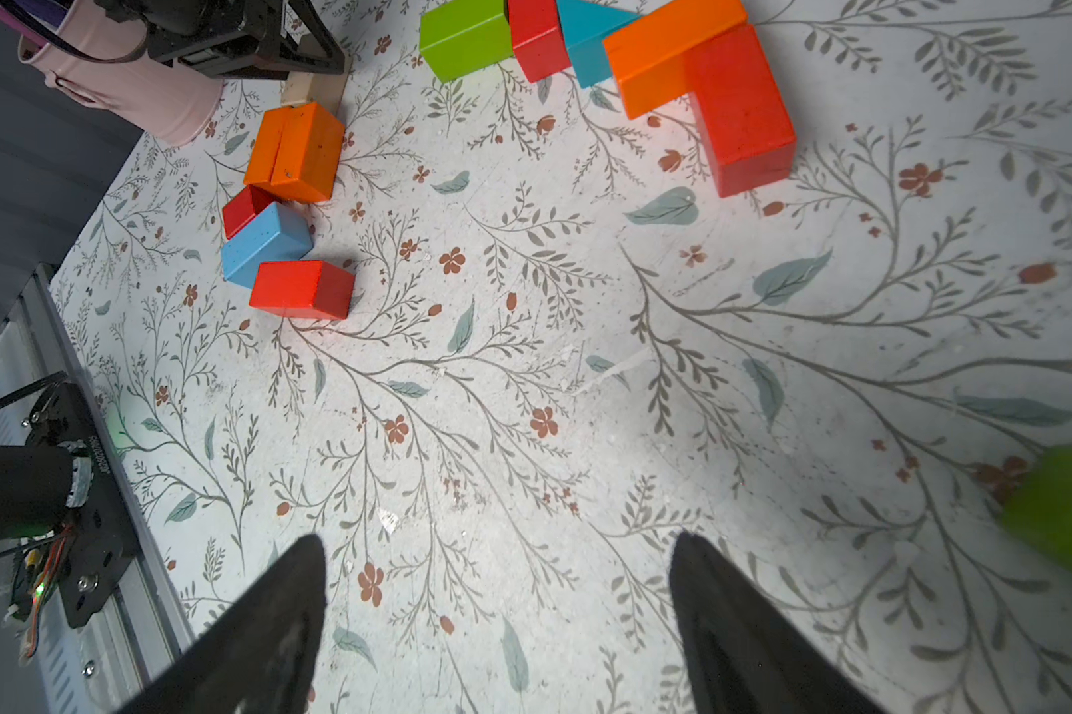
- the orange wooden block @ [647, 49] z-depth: 21 centimeters
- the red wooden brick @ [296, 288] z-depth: 28 centimeters
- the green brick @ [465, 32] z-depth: 27 centimeters
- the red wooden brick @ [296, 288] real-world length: 6 centimeters
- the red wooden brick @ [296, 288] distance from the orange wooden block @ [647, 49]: 23 centimeters
